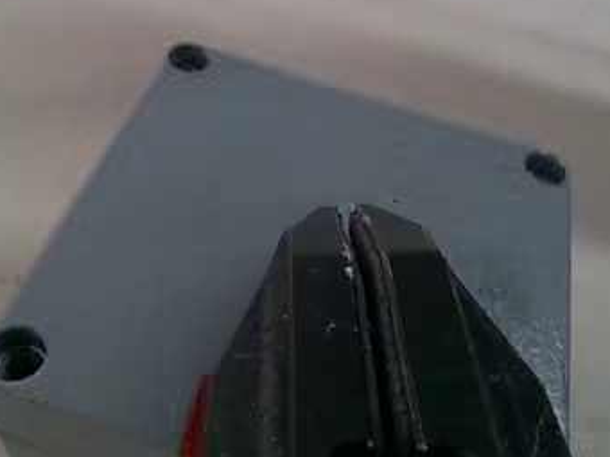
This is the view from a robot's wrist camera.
### What's the straight distance from point (522, 63) over to point (250, 140) in inches? Reply in plain English.
Roughly 5.8 inches.

### the depth at point (198, 425) in inches? Reply in plain English.
It's 3.6 inches away.

### Tell me the distance between the camera and point (250, 140). [inches] Reply in plain English.
4.8 inches or so.

### Estimate the distance that separates point (226, 427) and point (426, 278). [inches] Reply in plain English.
Somewhere around 1.0 inches.

### Say which is more distant from the camera: point (108, 336) or point (226, 427). Reply in plain English.
Point (108, 336) is further away.

### Estimate the camera's range to point (198, 251). [inches] Reply in plain English.
I'd estimate 4.2 inches.

### How much is the distance from point (198, 425) to point (198, 251) in inches? Reply in plain English.
I get 1.1 inches.

